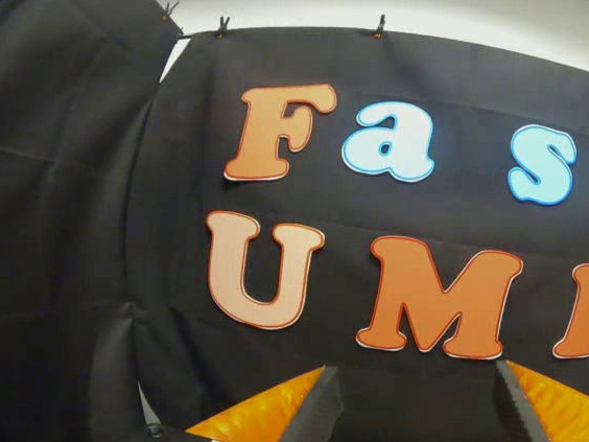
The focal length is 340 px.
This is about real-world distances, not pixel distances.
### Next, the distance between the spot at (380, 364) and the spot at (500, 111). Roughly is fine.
0.80 m

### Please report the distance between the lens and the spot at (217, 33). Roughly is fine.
1.00 m

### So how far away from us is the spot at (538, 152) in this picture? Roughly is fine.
0.62 m

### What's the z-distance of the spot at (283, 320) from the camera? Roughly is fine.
0.84 m

